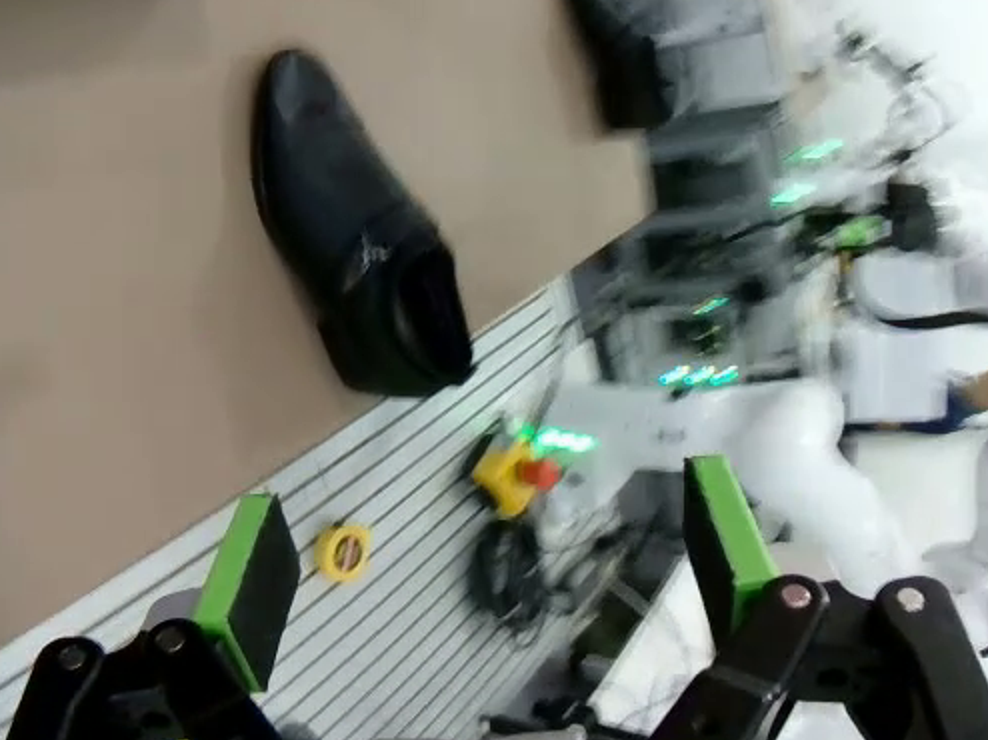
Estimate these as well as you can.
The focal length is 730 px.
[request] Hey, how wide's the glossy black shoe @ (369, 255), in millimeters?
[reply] 98
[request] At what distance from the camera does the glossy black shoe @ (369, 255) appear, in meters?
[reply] 0.480
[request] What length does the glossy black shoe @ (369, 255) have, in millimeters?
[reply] 261
